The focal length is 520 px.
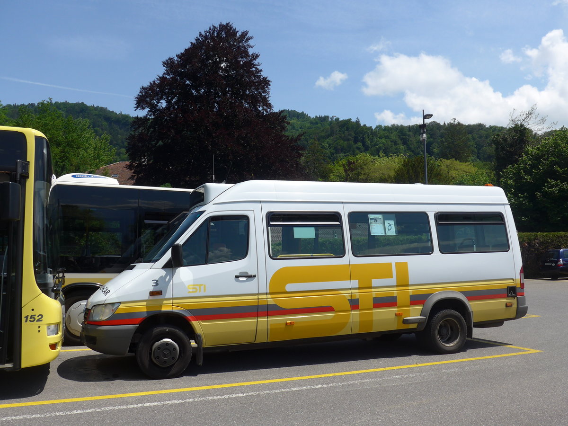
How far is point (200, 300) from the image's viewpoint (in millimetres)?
6992

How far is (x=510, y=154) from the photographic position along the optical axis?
48906 mm

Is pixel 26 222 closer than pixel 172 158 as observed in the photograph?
Yes

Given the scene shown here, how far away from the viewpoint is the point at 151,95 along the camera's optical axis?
23016 millimetres

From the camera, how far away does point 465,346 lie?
30.2 feet

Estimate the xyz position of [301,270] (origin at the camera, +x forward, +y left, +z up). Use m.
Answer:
(7.57, -0.25, -0.84)

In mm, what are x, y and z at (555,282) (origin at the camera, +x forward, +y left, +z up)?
(25016, -13175, -3366)

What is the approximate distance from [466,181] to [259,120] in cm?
5196

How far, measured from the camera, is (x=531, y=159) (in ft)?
125

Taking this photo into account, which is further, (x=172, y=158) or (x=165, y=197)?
(x=172, y=158)

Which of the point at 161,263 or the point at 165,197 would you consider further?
the point at 165,197

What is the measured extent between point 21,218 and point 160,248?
185 cm

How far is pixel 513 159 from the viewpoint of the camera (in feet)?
159

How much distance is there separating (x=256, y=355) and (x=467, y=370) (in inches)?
131

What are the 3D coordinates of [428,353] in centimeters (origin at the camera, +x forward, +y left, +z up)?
(855, -240, -234)

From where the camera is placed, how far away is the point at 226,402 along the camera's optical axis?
577cm

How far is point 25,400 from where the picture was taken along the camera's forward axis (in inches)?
231

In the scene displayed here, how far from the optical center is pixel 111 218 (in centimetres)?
1012

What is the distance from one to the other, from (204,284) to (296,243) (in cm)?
151

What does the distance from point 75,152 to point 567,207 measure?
37.4 m

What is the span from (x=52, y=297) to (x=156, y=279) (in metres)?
1.30

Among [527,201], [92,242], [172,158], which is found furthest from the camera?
[527,201]

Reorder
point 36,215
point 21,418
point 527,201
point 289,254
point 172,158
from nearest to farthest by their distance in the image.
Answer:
point 21,418 < point 36,215 < point 289,254 < point 172,158 < point 527,201
